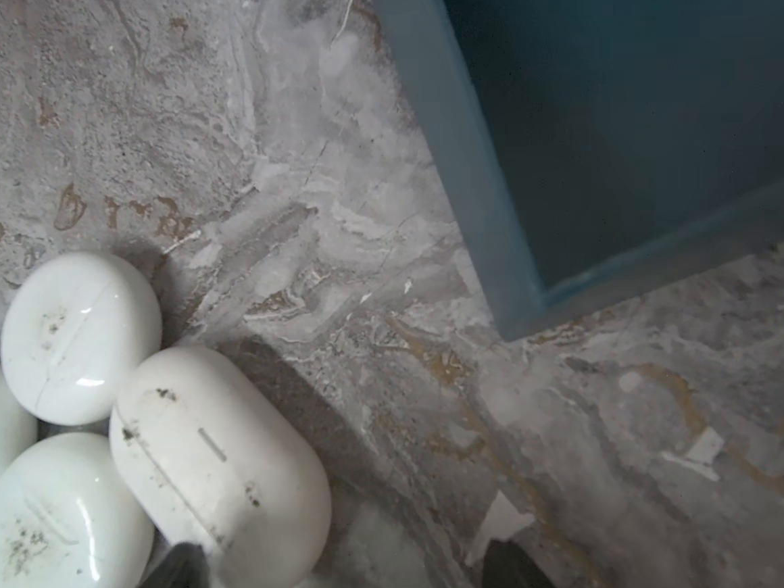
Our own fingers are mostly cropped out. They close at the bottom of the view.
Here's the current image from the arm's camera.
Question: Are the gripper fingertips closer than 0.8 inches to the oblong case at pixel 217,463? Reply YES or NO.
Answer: NO.

